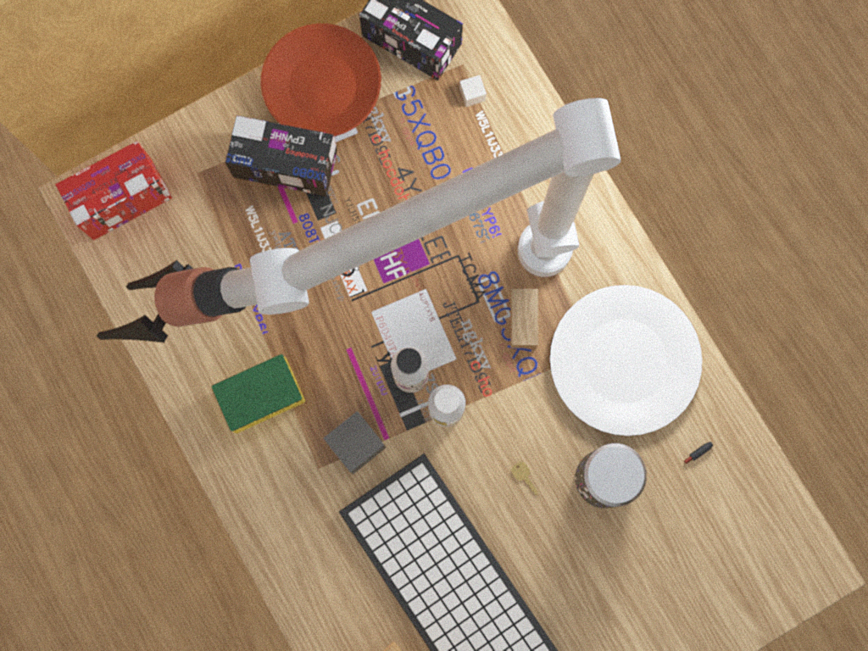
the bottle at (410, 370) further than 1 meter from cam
Yes.

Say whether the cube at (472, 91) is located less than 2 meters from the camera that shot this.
Yes.

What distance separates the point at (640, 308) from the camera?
1.60 meters.

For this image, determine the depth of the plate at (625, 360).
1.60 meters.

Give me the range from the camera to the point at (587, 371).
1.60 meters.

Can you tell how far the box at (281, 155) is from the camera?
1.58 meters.

